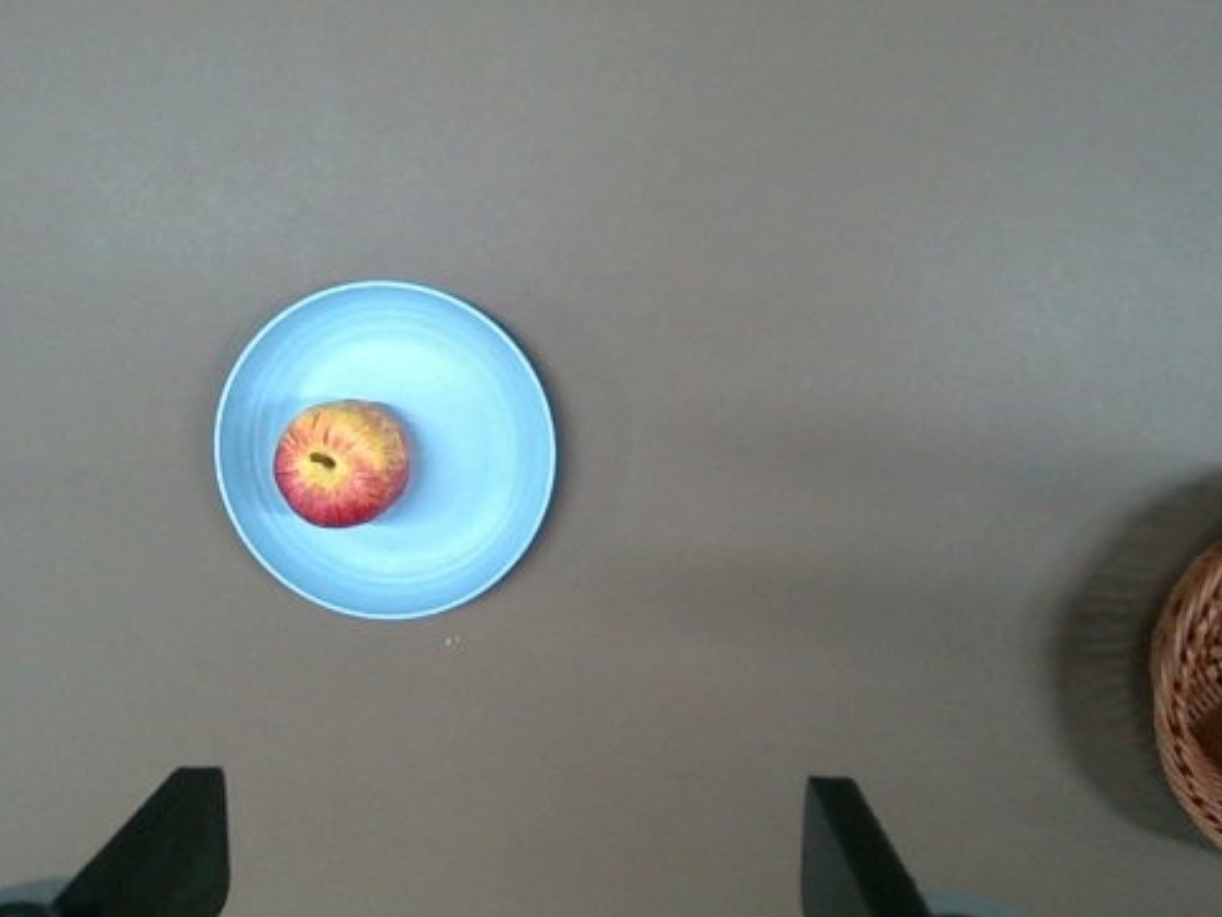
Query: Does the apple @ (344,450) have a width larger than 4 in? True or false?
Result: false
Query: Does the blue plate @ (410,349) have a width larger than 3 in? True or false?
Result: true
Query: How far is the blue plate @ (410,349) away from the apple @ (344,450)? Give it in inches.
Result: about 3.2 in
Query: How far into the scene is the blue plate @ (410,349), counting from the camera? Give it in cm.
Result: about 57.8 cm
